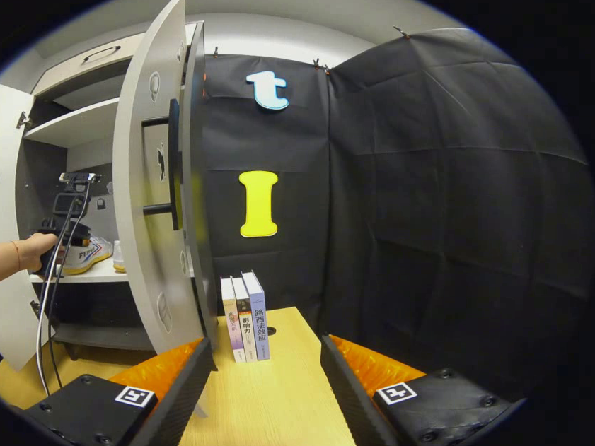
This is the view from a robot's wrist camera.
pixel column 394, row 162 depth value - 78.2 cm
relative depth pixel column 308, row 280 wrt pixel column 351, row 136 - 17.6 cm
straight-line distance pixel column 442, row 265 to pixel column 327, row 92 - 107.6 cm
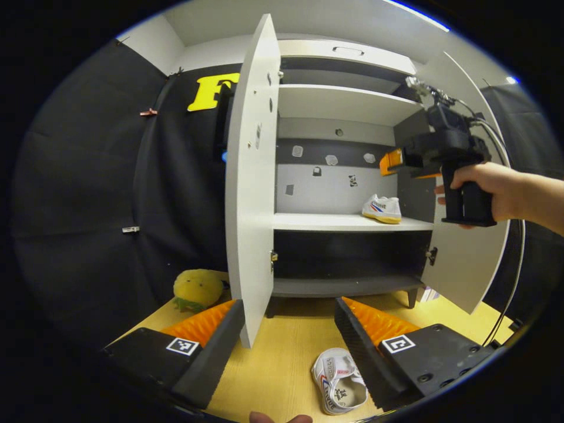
pixel column 142, row 134 depth value - 71.7 cm
relative depth pixel column 282, row 141 wrt pixel column 241, row 283 - 48.5 cm
straight-line distance pixel column 130, row 247 to pixel column 331, row 122 - 111.8 cm
